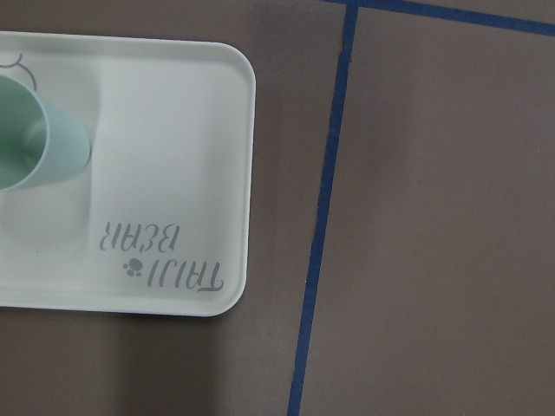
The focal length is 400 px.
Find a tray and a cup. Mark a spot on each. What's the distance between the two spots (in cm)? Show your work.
Tray: at (174, 130), depth ≈ 33.8 cm
Cup: at (35, 143), depth ≈ 33.4 cm
Offset in the image plane ≈ 11.6 cm
Depth offset = 33.8 − 33.4 = 0.4 cm
Total distance = √(offset in the image plane² + depth offset²) = √(11.6² + 0.4²) = 11.6 cm
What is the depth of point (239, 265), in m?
0.341
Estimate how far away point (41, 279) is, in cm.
33.8
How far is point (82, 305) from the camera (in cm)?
33.6
